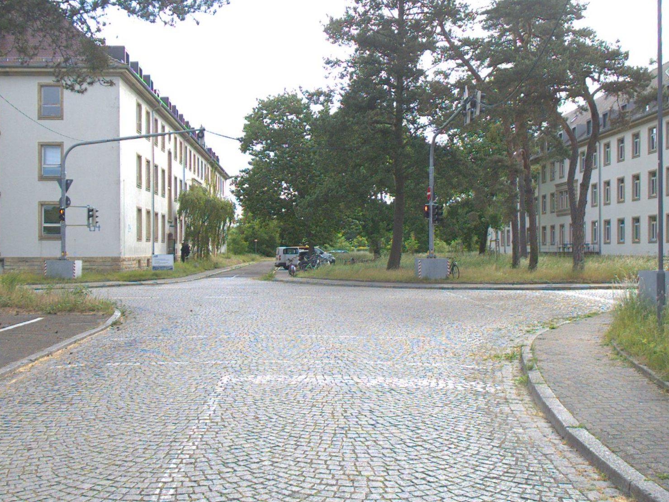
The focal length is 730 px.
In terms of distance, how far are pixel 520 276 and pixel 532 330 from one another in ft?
63.8

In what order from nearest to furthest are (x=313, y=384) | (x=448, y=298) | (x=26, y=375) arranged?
(x=313, y=384), (x=26, y=375), (x=448, y=298)

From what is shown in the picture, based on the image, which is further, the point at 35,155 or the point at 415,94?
the point at 35,155

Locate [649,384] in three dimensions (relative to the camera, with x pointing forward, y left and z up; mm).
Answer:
(8162, -3497, -1417)

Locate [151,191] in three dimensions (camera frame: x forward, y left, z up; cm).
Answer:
(5348, 1348, 419)

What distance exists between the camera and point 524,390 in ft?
28.1

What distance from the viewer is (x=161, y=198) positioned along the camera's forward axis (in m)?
57.6

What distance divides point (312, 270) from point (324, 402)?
3365 centimetres

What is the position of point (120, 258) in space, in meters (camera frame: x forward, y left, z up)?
(44.47, 13.07, -0.44)

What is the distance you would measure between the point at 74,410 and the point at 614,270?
98.9 ft

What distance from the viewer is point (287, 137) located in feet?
184

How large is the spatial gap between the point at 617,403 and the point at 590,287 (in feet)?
81.2

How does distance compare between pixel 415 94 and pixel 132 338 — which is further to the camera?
pixel 415 94

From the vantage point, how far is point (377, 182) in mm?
41264

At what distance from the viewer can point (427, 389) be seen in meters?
8.37

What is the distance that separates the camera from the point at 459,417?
709 cm

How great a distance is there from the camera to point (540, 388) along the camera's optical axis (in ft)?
26.8

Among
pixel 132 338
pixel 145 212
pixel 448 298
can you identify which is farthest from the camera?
pixel 145 212

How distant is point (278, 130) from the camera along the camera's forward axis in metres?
53.4

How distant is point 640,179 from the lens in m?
62.9

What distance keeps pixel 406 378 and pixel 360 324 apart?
6.11 metres

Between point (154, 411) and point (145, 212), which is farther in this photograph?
point (145, 212)

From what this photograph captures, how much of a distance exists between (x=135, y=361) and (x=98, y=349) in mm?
1749
